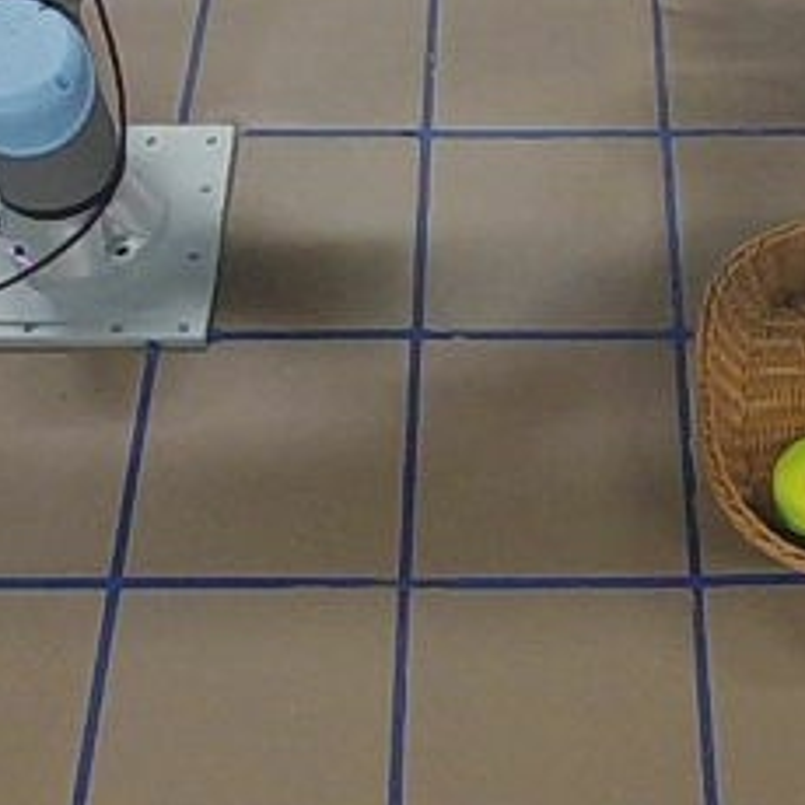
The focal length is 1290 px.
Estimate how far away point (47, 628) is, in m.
1.044
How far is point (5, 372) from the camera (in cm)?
115.9
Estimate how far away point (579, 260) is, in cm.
122.1
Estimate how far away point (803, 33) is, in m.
1.363
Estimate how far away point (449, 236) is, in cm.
123.6
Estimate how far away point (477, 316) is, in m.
1.188
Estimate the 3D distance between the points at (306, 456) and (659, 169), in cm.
45.1
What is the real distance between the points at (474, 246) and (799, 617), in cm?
46.1
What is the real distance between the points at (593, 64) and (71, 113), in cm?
54.2
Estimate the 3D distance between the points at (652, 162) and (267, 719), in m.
0.642
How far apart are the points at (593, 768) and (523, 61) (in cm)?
73.0
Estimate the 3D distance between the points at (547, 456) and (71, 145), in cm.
47.3
